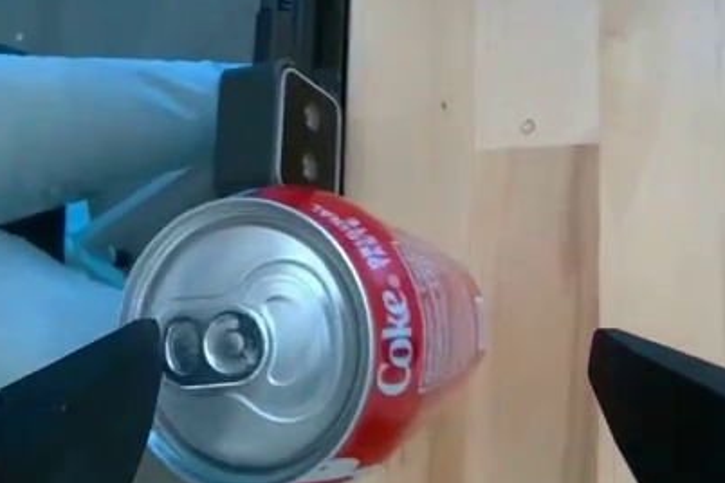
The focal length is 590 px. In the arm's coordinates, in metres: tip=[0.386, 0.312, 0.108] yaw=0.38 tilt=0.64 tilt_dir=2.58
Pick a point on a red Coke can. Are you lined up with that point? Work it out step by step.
Red Coke can: at (287, 357)
Spot straight below the gripper: (390, 349)
Offset right in the image ~ -0.016 m
Offset up in the image ~ -0.001 m
Image right, in the arm's axes = (cos(yaw), sin(yaw)) = (cos(0.38), sin(0.38)) = (0.929, 0.371)
Image up, in the arm's axes = (-sin(yaw), cos(yaw)) = (-0.371, 0.929)
Move = offset right * image right + offset up * image up = -0.016 * (0.929, 0.371) + (-0.001) * (-0.371, 0.929) = (-0.014, -0.007) m
Target = tip + move = (0.386, 0.312) + (-0.014, -0.007) = (0.372, 0.305) m
Distance to move = sqrt((-0.014)**2 + (-0.007)**2) = 0.016 m
Lined up (within 0.02 m)? 0.016 < 0.02, so yes
